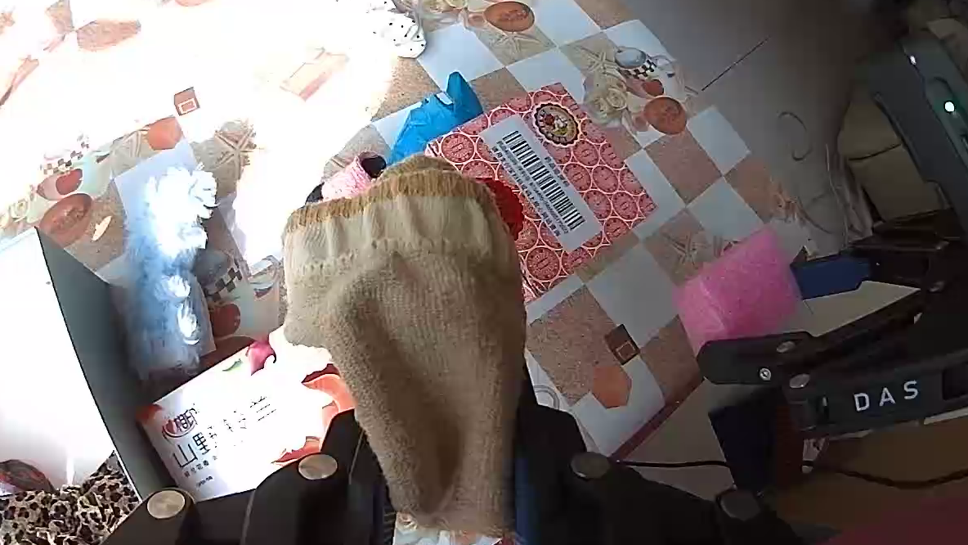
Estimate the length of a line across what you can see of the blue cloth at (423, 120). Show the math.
Real span ≈ 5.4 cm
Opposite edges: (397, 137), (472, 90)
Span in the image = √((472 − 397)² + (137 − 90)²) = 89 px
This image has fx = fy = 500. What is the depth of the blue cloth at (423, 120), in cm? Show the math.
Depth = focal length × real span / span in the image = 500 × 5.4 / 89 = 30.3 cm
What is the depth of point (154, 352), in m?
0.248
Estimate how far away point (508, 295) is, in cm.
9.7
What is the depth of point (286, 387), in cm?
23.4
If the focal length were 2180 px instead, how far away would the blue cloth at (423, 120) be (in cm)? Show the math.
Depth = focal length × real span / span in the image = 2180 × 5.4 / 89 = 132.3 cm
